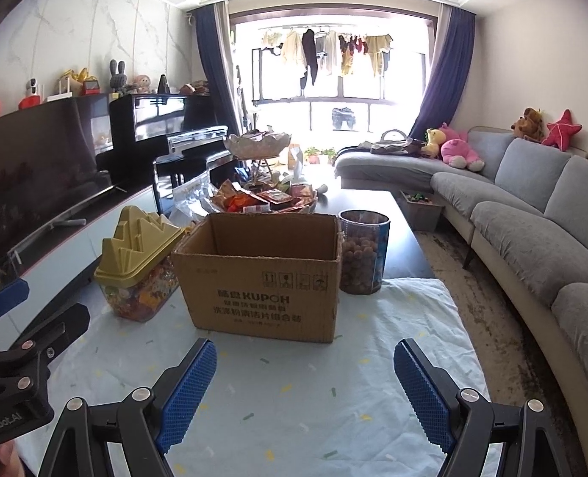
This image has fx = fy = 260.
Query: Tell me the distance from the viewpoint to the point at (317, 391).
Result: 11.6 inches from the camera.
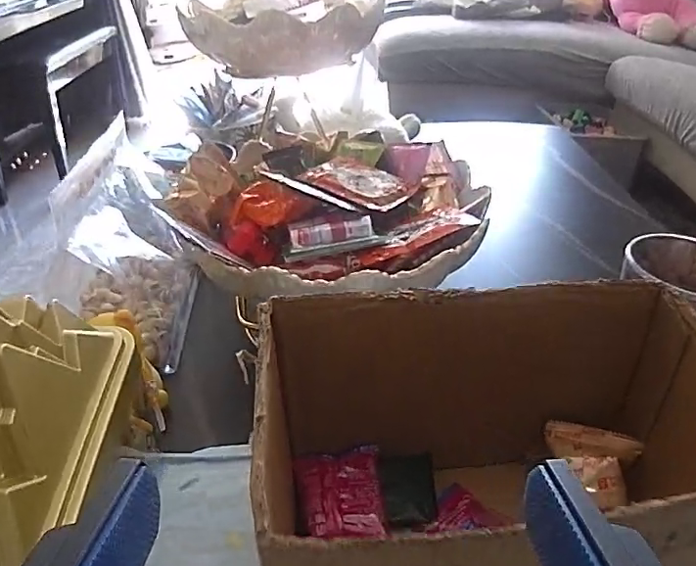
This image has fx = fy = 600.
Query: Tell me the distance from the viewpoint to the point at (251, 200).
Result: 20.0 inches from the camera.
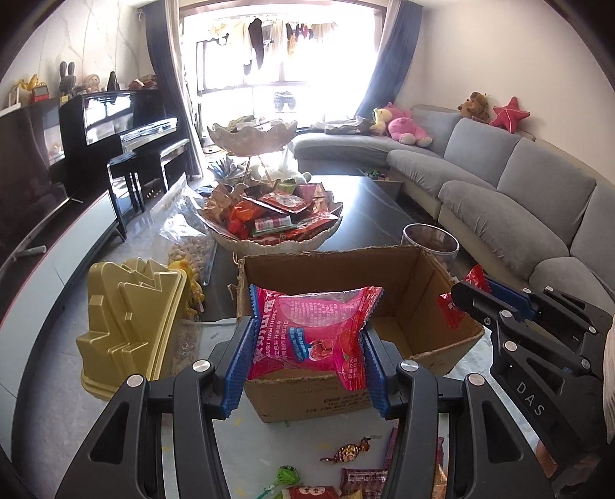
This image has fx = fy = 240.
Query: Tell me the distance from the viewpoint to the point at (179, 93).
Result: 66.0 inches from the camera.
